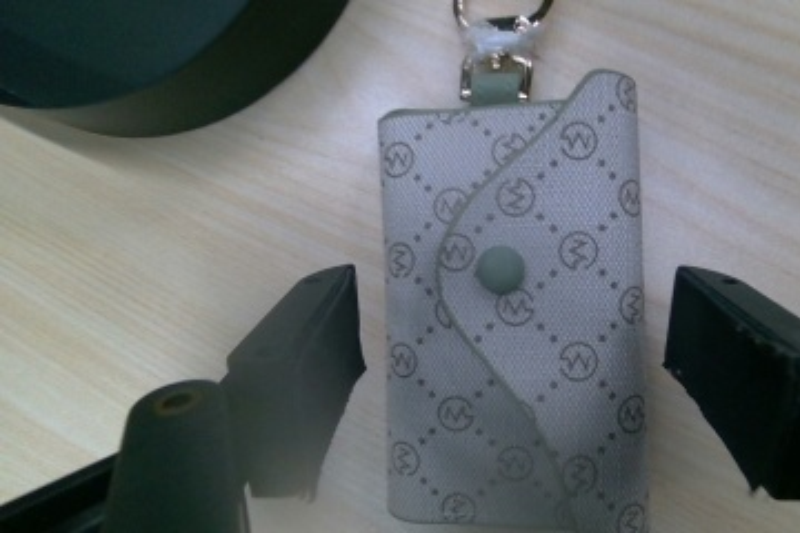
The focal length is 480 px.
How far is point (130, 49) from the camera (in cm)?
14.3
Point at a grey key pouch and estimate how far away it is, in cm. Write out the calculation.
Position in the image: (512, 185)
Edges: (388, 308), (641, 301)
Apparent size = √((641 - 388)² + (308 - 301)²) = 253 px
Actual size ≈ 5.9 cm
Distance from the camera = focal length · actual size / apparent size = 480 · 5.9 / 253 = 11.2 cm
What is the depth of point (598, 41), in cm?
12.9
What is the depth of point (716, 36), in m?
0.126
